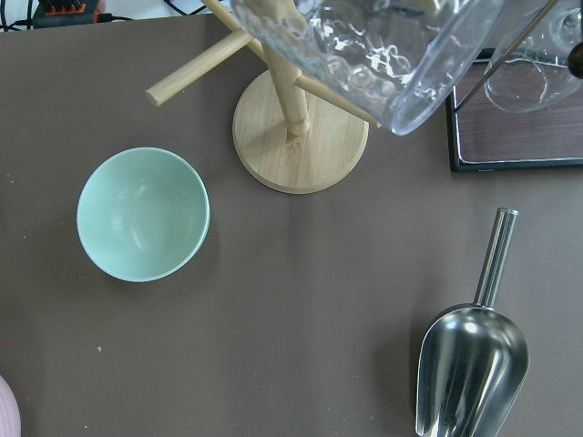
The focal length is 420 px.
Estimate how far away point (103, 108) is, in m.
0.494
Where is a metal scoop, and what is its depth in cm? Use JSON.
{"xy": [469, 364], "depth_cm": 40.7}
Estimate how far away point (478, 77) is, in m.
0.457
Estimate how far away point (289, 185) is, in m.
0.455
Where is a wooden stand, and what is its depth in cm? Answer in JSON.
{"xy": [301, 132], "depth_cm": 45.2}
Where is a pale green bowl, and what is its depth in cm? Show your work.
Position in the image: (143, 214)
Edges: (143, 147), (143, 281)
Span in the image = 281 - 147 = 134 px
Physical span: about 13.4 cm
Depth = focal length * physical span / span in the image = 420 * 13.4 / 134 = 42.0 cm
